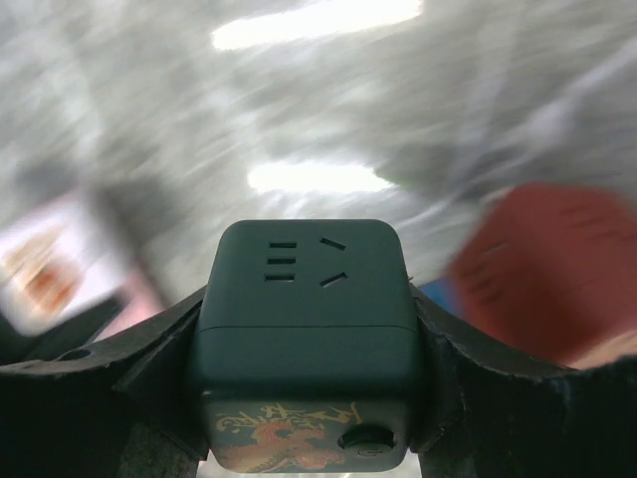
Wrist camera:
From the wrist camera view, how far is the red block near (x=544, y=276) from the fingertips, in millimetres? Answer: 79
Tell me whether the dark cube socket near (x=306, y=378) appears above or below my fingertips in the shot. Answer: below
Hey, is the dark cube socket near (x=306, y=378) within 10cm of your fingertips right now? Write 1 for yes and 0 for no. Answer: 1
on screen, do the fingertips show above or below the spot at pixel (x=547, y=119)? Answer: below
